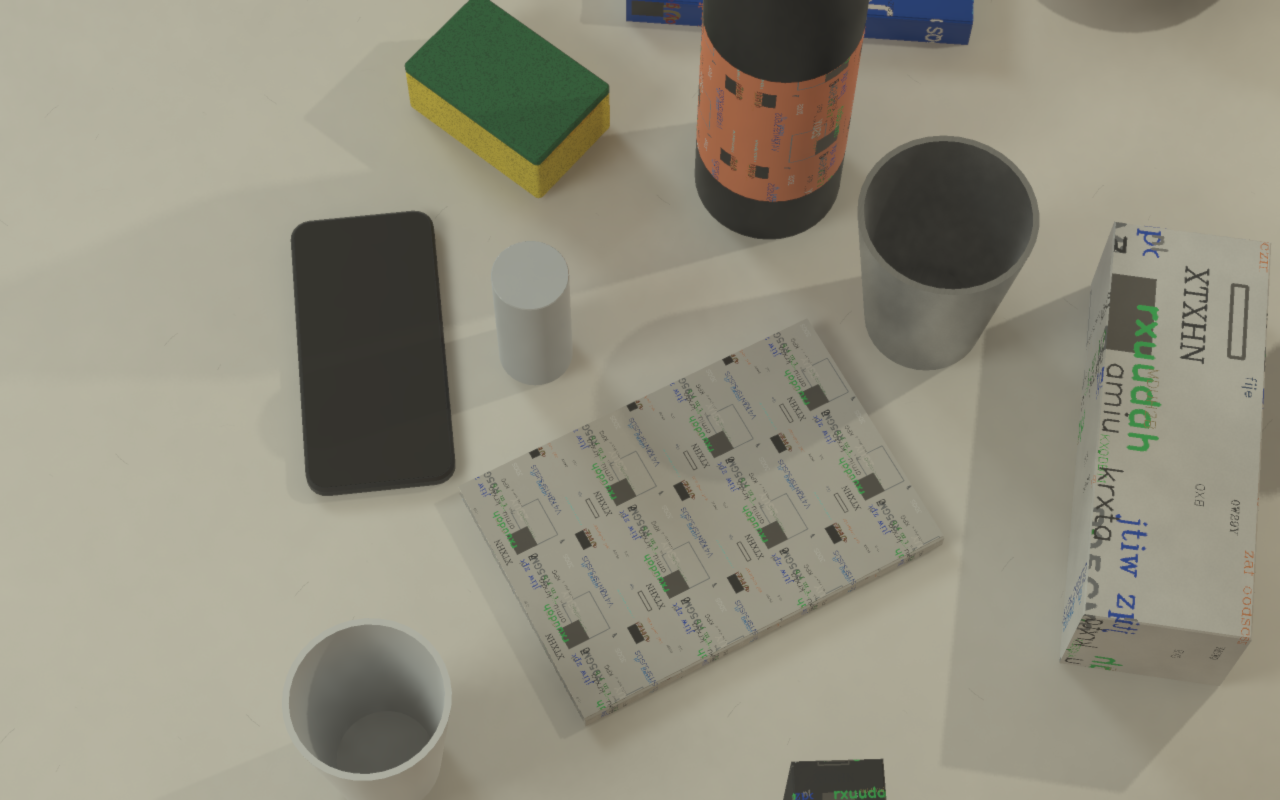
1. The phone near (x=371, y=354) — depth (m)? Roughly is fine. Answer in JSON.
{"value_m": 1.22}
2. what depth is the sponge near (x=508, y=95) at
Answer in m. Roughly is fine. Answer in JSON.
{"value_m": 1.25}
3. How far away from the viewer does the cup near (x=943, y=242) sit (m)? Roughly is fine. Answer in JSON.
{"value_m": 1.23}
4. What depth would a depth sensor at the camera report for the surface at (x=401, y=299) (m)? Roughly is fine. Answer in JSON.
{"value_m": 1.24}
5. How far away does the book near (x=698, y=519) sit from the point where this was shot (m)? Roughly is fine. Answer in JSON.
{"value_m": 1.18}
